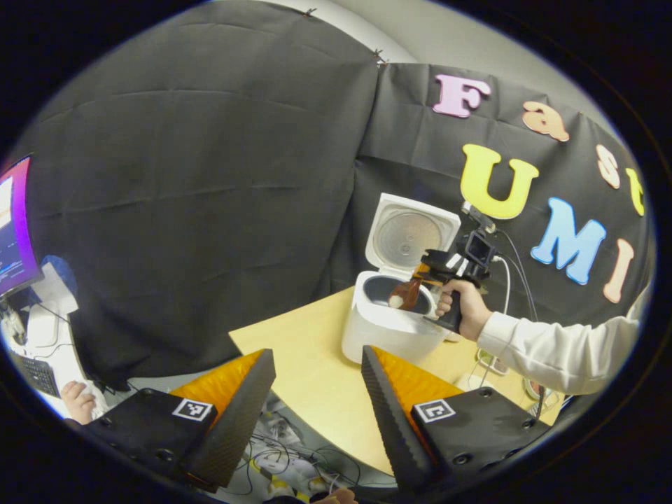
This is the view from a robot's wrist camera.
Which of these two is further from the camera: the spot at (390, 195), the table seen at (299, 364)? Reply in plain English.
=> For the spot at (390, 195) versus the table seen at (299, 364), the deeper object is the spot at (390, 195).
Which object lies further away from the lens, the spot at (402, 184) or the spot at (479, 334)? Reply in plain English.
=> Of the pair the spot at (402, 184) and the spot at (479, 334), the one farther out is the spot at (402, 184).
For this image, determine the depth of the spot at (386, 318). Reply in plain English.
=> The spot at (386, 318) is at a depth of 46.2 cm.
Please report the distance between the lens and the spot at (269, 227). Reply in plain English.
=> The range from the camera to the spot at (269, 227) is 92.4 cm.
Does the gap between the lens and the spot at (426, 248) exceed 40 cm? Write 1 for yes and 0 for no.
=> 1
Say whether the spot at (255, 239) is located less than 50 cm from the camera that shot this. Write 1 for yes and 0 for no.
=> 0
How far is the spot at (426, 248) to the table seen at (299, 364)? Reply in plain English.
=> The distance of the spot at (426, 248) from the table seen at (299, 364) is about 53.8 cm.
